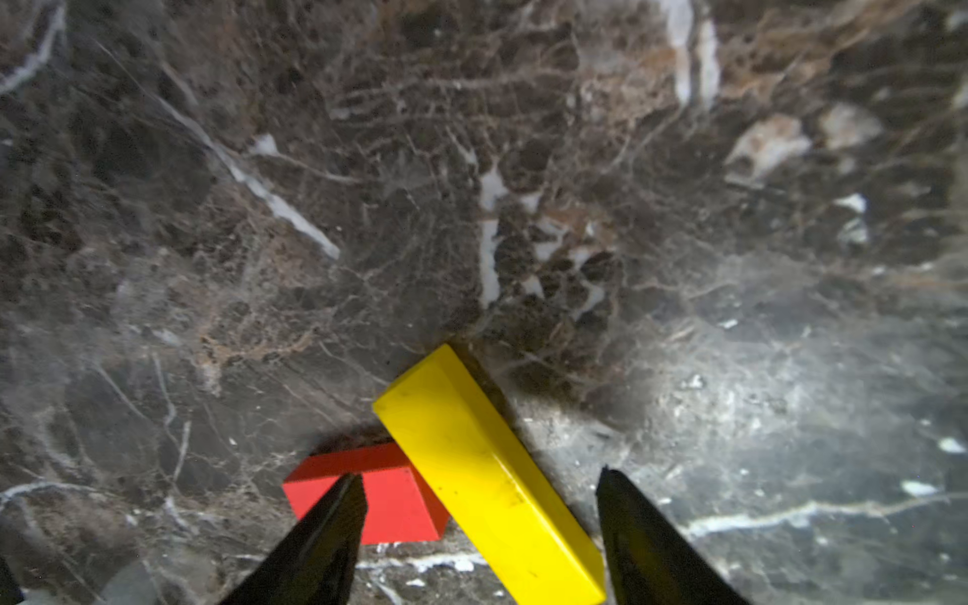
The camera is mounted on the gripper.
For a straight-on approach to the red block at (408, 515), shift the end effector two centimetres to the left and three centimetres down.
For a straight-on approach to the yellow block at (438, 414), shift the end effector one centimetre to the left and one centimetre up.
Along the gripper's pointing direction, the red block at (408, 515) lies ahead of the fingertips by one centimetre.
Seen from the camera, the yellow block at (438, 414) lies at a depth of ten centimetres.
